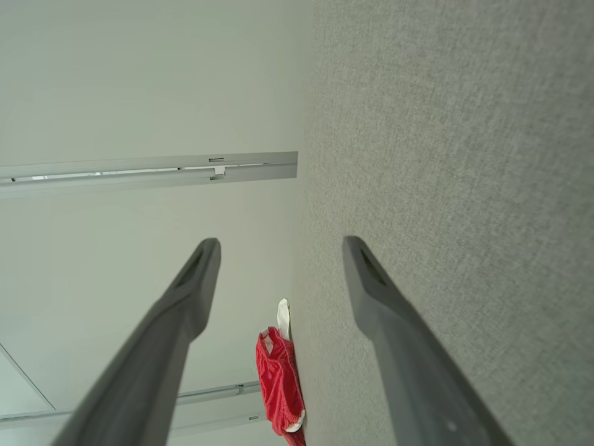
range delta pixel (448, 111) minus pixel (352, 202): -3.9 inches.
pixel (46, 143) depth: 24.3 inches.
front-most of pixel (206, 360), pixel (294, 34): Pixel (294, 34).
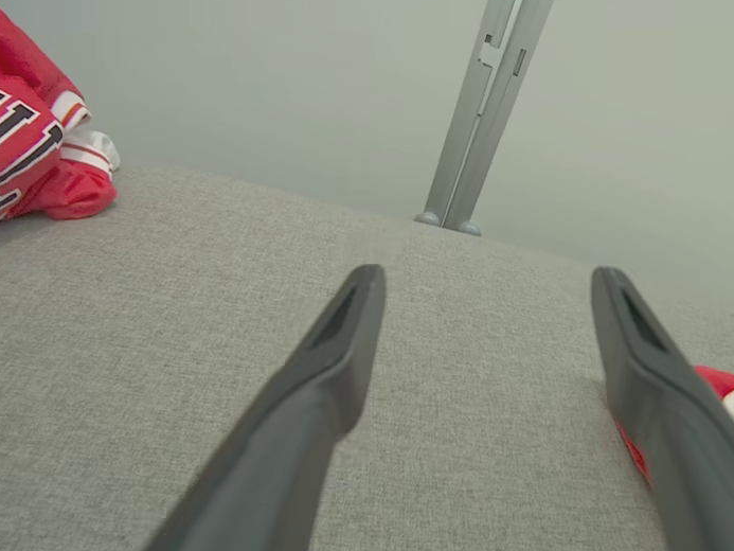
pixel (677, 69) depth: 24.5 inches.
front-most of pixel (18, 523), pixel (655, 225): Pixel (18, 523).
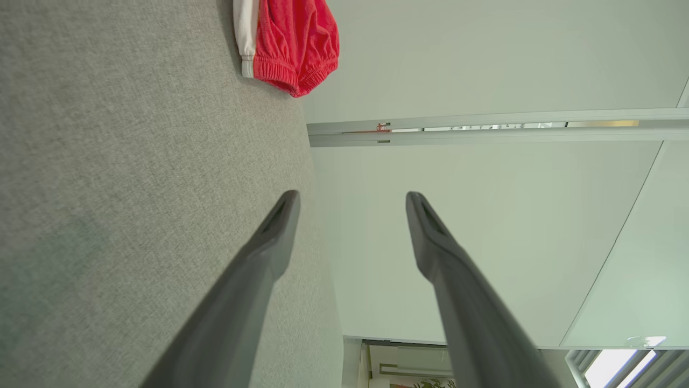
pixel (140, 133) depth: 5.5 inches.
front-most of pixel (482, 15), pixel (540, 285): Pixel (482, 15).
